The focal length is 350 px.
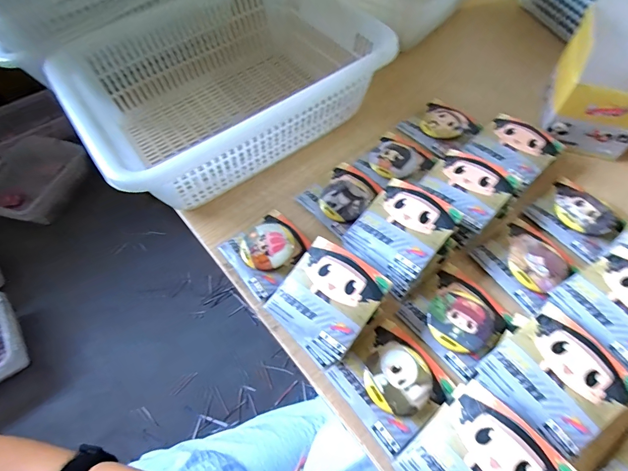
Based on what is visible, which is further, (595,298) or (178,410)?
(178,410)

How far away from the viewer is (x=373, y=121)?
0.478 meters

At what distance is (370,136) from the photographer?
46.6cm

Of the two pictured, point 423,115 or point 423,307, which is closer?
point 423,307

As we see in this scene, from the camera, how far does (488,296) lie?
344 mm

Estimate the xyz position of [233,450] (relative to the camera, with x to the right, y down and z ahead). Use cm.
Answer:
(-10.2, 27.3, 44.5)

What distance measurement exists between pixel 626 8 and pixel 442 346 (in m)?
0.414

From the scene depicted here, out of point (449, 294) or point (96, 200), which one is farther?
point (96, 200)

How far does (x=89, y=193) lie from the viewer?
4.100 feet

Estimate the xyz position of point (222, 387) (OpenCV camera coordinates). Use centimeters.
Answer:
(-25.6, 42.7, 98.5)

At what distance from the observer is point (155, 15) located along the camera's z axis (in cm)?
47.7

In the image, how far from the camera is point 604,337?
293 millimetres

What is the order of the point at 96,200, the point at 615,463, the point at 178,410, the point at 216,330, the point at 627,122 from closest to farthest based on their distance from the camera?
the point at 615,463 → the point at 627,122 → the point at 178,410 → the point at 216,330 → the point at 96,200

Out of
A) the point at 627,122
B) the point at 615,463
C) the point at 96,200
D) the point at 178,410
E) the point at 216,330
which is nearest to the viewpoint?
the point at 615,463

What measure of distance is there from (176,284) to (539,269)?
1.066 metres

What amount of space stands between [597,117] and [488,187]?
6.35 inches

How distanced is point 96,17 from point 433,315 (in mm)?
526

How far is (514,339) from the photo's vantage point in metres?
0.296

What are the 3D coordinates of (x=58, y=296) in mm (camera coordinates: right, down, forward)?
(-840, 201, 1157)

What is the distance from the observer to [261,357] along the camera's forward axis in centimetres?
101.2

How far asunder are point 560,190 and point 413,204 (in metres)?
0.193

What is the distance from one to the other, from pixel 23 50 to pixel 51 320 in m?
0.993

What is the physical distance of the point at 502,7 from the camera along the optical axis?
2.010ft
